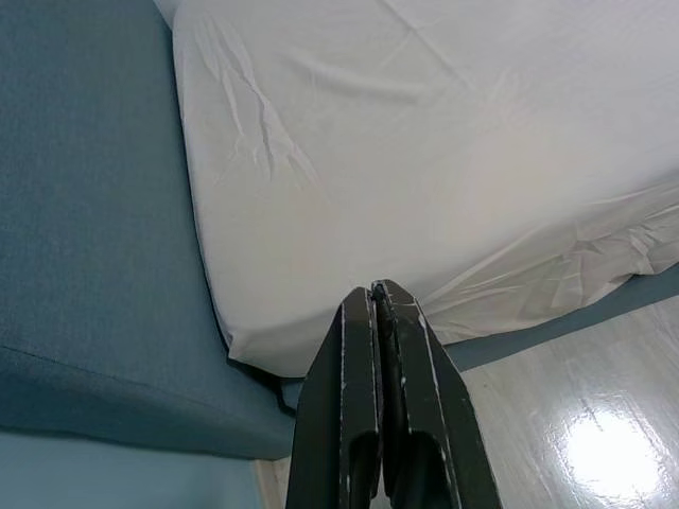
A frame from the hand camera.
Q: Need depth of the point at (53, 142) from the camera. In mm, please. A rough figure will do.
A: 368 mm from the camera.
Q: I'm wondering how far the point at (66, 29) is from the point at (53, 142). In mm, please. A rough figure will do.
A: Somewhere around 192 mm.
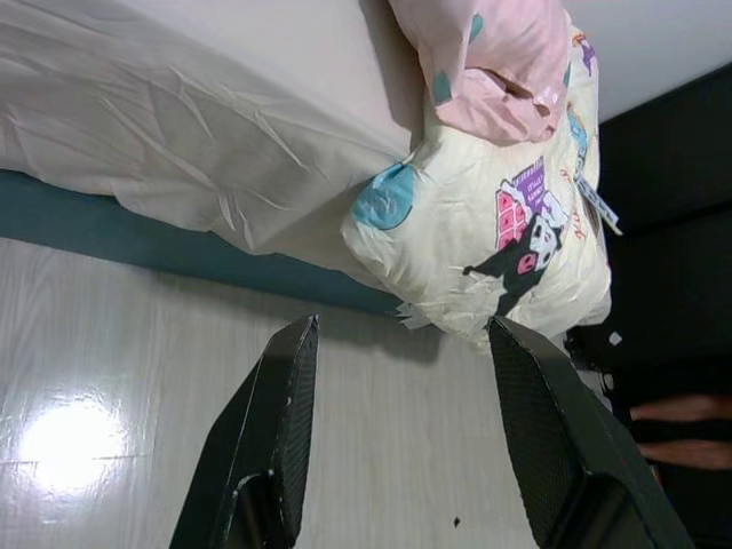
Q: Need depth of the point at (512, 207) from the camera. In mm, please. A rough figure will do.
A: 646 mm from the camera.
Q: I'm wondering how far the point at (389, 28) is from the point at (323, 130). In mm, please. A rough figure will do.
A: Somewhere around 186 mm.
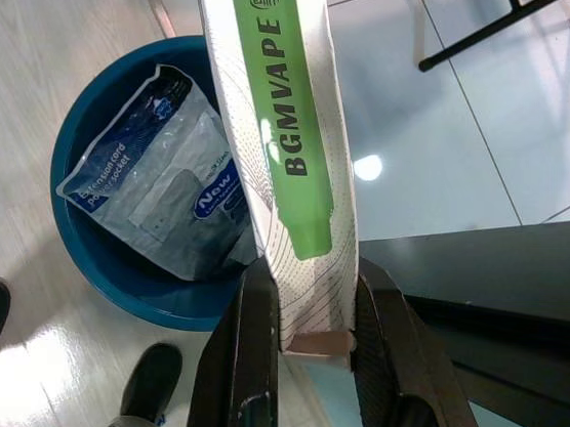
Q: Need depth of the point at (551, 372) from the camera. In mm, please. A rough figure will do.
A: 192 mm from the camera.
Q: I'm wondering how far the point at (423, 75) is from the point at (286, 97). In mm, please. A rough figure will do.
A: Somewhere around 840 mm.
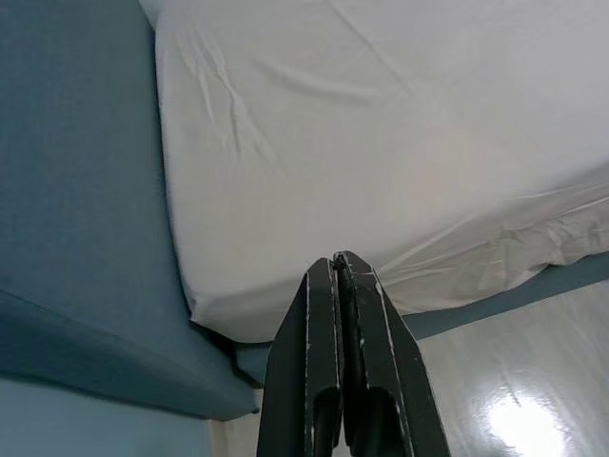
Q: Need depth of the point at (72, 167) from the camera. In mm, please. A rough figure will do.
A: 384 mm from the camera.
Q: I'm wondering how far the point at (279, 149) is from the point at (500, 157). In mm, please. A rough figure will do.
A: Somewhere around 319 mm.
